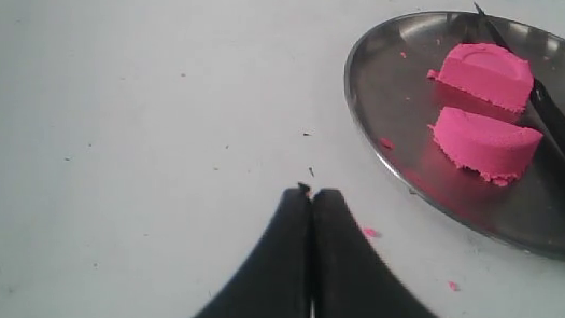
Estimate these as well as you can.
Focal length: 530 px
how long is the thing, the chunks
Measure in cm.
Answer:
About 6.6 centimeters
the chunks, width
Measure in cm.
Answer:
About 4.6 centimeters
